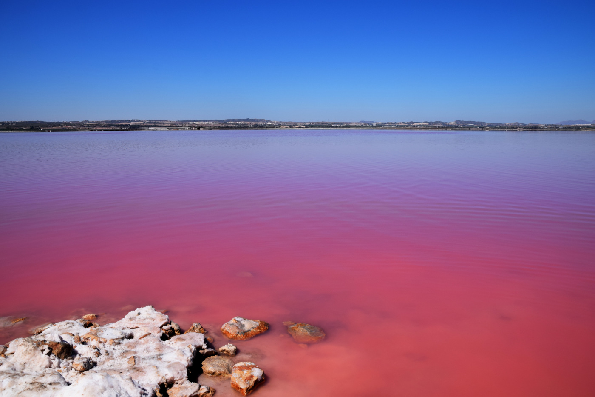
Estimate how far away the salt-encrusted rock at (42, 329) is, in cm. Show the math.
Edge pixels: (30, 333), (53, 323)
Real size ≈ 26.8 cm
Size in pixels = sqrt((53 - 30)^2 + (333 - 323)^2) = 25 px
Focal length ≈ 350 px
Distance from the camera = focal length * real size / size in pixels = 350 * 26.8 / 25 = 375.2 cm
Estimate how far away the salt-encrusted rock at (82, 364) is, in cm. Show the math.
Edge pixels: (72, 364), (93, 364)
Real size ≈ 17.7 cm
Size in pixels = 93 - 72 = 21 px
Distance from the camera = focal length * real size / size in pixels = 350 * 17.7 / 21 = 295.0 cm
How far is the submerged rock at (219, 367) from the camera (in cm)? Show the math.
Edge pixels: (201, 363), (232, 367)
Real size ≈ 28.5 cm
Size in pixels = sqrt((232 - 201)^2 + (367 - 363)^2) = 31 px
Distance from the camera = focal length * real size / size in pixels = 350 * 28.5 / 31 = 321.8 cm
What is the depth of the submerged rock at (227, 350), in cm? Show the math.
Edge pixels: (219, 348), (236, 352)
Real size ≈ 18.0 cm
Size in pixels = sqrt((236 - 219)^2 + (352 - 348)^2) = 17 px
Distance from the camera = focal length * real size / size in pixels = 350 * 18.0 / 17 = 370.6 cm
